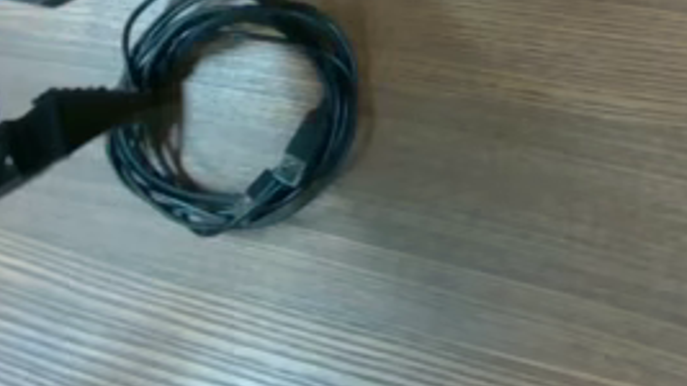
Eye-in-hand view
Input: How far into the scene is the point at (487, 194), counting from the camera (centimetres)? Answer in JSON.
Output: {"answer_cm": 40}
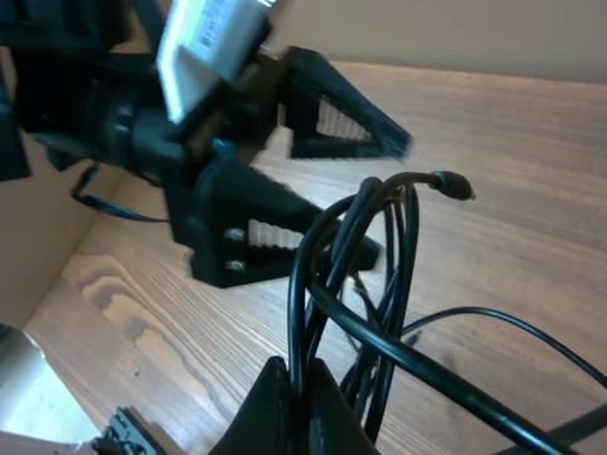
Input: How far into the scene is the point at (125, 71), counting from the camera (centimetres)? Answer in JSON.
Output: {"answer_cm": 20}
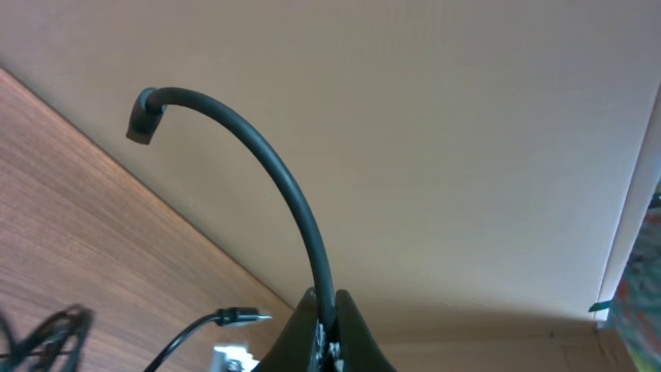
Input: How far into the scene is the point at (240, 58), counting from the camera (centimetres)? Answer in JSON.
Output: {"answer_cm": 41}
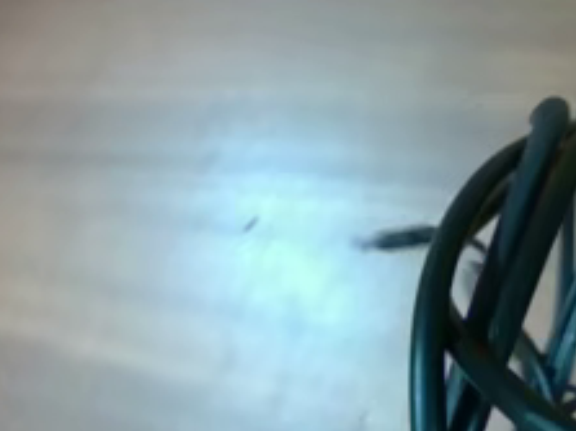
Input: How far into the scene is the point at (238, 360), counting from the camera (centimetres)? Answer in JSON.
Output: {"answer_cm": 54}
